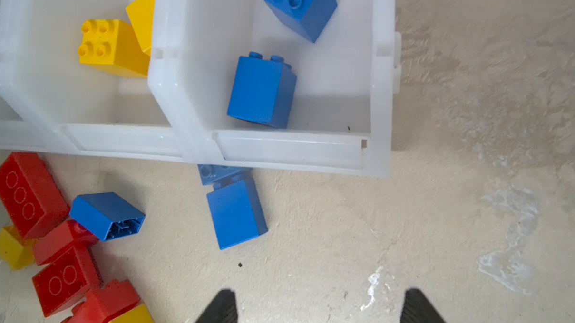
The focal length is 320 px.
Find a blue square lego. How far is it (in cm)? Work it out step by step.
Location: (104, 213)
Opposite edges: (93, 233), (119, 196)
Size in pixels = sqrt((119 - 93)**2 + (233 - 196)**2) = 45 px
True size ~ 3.3 cm
Distance from the camera = focal length * true size / size in pixels = 320 * 3.3 / 45 = 23.5 cm
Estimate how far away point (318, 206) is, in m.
0.23
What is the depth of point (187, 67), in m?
0.18
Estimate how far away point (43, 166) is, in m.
0.28
